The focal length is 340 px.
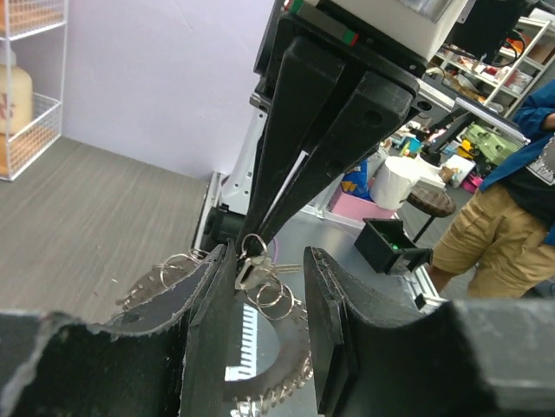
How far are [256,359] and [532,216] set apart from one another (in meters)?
1.05

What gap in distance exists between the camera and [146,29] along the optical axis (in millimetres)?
664

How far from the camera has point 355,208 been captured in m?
0.92

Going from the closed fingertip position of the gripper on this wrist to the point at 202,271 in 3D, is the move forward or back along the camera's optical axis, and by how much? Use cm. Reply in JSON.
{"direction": "back", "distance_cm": 4.1}

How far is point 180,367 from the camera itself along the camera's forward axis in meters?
0.06

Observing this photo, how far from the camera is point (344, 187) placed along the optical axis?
2.930ft

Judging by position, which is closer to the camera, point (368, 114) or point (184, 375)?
point (184, 375)

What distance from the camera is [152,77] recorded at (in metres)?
0.72

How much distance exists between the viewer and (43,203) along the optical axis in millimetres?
585

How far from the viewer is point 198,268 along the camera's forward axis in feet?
0.36

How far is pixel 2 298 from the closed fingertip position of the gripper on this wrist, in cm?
46.7

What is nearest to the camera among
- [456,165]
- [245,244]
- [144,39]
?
[245,244]

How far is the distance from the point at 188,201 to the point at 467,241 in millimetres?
1052

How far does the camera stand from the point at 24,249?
0.50m

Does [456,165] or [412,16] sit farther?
[456,165]

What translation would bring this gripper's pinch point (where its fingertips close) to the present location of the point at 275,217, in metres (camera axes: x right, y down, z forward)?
(0.002, -0.014, 0.029)

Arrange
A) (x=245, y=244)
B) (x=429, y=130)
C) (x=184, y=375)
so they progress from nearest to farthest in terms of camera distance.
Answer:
1. (x=184, y=375)
2. (x=245, y=244)
3. (x=429, y=130)

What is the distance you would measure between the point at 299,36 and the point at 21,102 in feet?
2.43

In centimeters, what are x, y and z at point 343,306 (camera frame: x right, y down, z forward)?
(1.5, 2.2, 7.9)

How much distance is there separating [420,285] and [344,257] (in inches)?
8.01

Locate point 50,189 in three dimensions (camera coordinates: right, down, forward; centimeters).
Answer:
(-41.6, -3.7, 61.6)

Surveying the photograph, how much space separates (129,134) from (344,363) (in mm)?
820

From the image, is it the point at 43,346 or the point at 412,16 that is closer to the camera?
the point at 43,346

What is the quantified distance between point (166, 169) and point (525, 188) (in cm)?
111.7

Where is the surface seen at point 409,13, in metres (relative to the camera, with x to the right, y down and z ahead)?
(0.041, -0.061, 0.105)

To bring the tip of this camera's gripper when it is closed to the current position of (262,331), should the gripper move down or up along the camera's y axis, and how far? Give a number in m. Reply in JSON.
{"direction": "down", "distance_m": 0.177}

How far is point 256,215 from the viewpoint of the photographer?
180 mm
